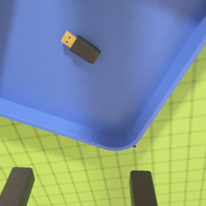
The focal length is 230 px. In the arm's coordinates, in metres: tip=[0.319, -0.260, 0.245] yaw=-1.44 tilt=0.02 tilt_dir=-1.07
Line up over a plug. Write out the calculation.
Plug: pixel (81, 47)
Where the gripper would land: (91, 59)
Offset right in the image ≈ -0.011 m
Offset up in the image ≈ 0.013 m
Image right, in the arm's axes = (cos(yaw), sin(yaw)) = (cos(-1.44), sin(-1.44)) = (0.130, -0.991)
Image up, in the arm's axes = (-sin(yaw), cos(yaw)) = (0.991, 0.130)
Move = offset right · image right + offset up · image up = -0.011 · (0.130, -0.991) + 0.013 · (0.991, 0.130) = (0.011, 0.013) m
Target = tip + move = (0.319, -0.260) + (0.011, 0.013) = (0.330, -0.247) m
Distance to move = √(0.011² + 0.013²) = 0.017 m
Lined up before moving (within 0.02 m)? 0.017 < 0.02, so yes
